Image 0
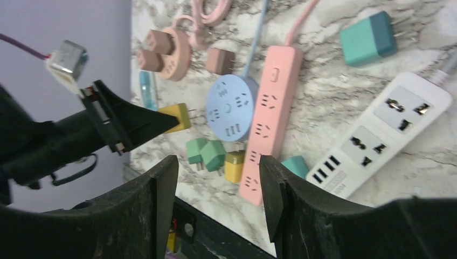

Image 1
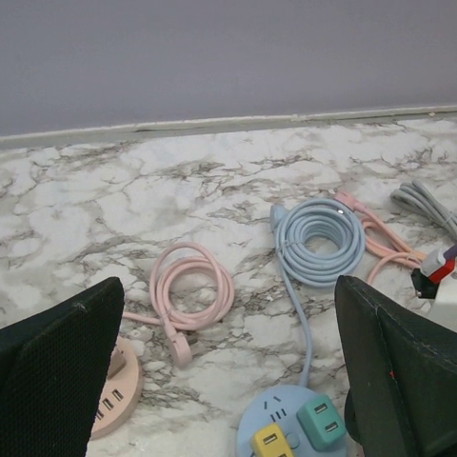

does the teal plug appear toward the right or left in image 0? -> Right.
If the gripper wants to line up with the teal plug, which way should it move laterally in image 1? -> Right.
